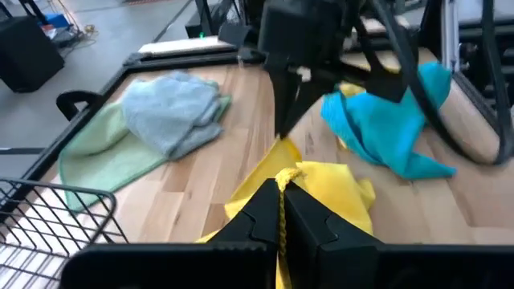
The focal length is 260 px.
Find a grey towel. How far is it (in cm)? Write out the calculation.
Position in the image: (170, 104)
Opposite edges: (127, 125), (218, 106)
Span in pixels = √((218 - 127)² + (125 - 106)²) = 93 px
Real span ≈ 16.4 cm
Distance = focal length · real span / span in pixels = 260 · 16.4 / 93 = 45.8 cm
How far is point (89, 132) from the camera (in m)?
0.464
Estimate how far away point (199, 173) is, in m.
0.407
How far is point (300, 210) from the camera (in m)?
0.075
